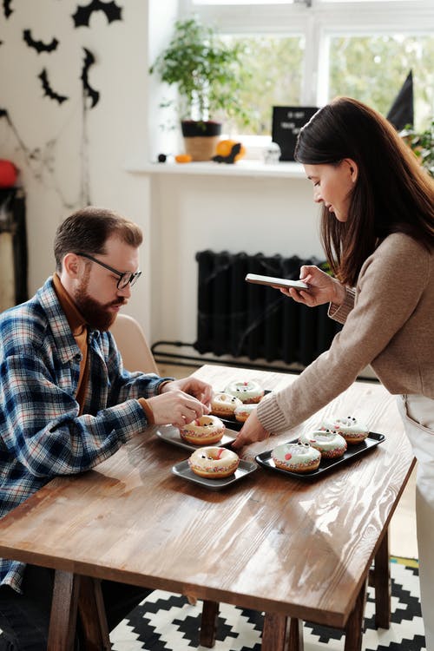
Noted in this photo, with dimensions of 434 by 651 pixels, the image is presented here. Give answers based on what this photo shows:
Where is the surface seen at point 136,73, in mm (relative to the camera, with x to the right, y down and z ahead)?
(-410, -1286, 3980)

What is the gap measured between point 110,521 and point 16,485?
1.00 feet

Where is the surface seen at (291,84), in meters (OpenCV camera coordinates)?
(0.39, -1.26, 4.09)

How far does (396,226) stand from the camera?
1515 millimetres

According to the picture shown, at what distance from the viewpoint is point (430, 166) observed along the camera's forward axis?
327cm

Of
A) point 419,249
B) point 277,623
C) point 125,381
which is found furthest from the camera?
point 125,381

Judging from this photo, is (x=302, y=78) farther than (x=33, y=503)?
Yes

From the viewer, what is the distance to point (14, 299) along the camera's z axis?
4.27 meters

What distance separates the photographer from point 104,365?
1.85 metres

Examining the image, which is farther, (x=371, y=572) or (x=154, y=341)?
(x=154, y=341)

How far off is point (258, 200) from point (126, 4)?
3.89ft

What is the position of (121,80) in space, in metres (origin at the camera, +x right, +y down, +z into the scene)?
(-0.49, -1.26, 4.02)

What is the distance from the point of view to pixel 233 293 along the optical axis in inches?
159

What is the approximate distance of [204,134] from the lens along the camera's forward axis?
13.3 feet

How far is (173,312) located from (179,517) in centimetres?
307

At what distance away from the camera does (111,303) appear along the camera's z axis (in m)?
1.77

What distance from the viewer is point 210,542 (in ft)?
4.22

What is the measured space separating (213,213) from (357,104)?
8.81ft

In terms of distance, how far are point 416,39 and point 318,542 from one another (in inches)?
127

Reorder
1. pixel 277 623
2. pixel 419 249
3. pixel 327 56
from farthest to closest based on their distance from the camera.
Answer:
1. pixel 327 56
2. pixel 419 249
3. pixel 277 623

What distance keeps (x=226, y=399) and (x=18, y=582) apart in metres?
0.64

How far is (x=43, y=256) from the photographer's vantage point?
14.3ft
